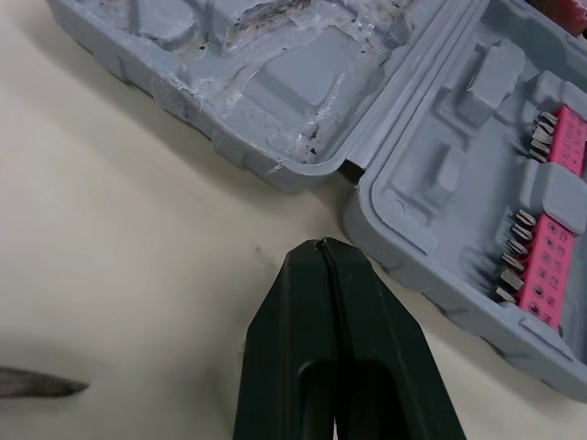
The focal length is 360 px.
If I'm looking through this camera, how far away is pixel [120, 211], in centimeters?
11.9 centimeters.
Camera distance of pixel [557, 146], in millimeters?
170 millimeters.
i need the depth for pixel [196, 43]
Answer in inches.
5.8 inches.
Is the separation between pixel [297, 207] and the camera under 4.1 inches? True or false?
False.
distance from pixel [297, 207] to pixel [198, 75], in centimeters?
6.6 centimeters.
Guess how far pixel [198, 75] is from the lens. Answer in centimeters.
14.1 centimeters.
